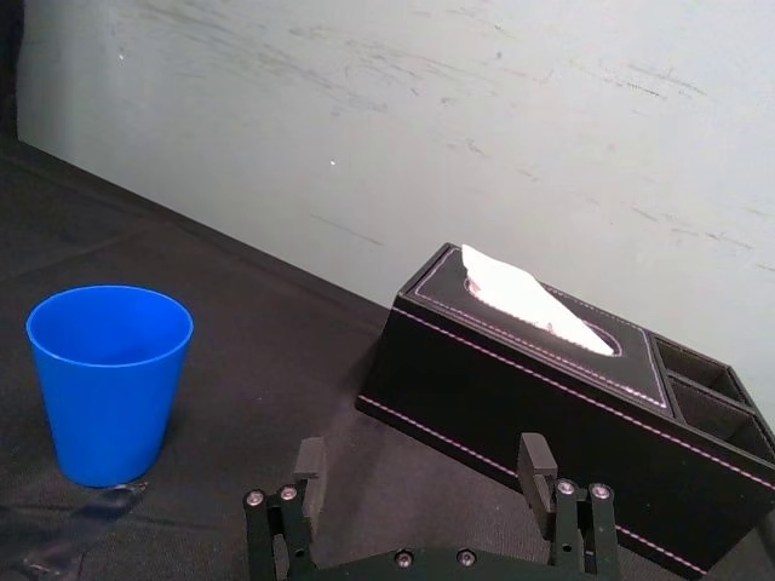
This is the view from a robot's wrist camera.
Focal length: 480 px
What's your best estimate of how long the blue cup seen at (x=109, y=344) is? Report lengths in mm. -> approximately 93 millimetres
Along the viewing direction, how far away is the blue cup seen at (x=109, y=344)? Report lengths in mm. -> approximately 241 millimetres
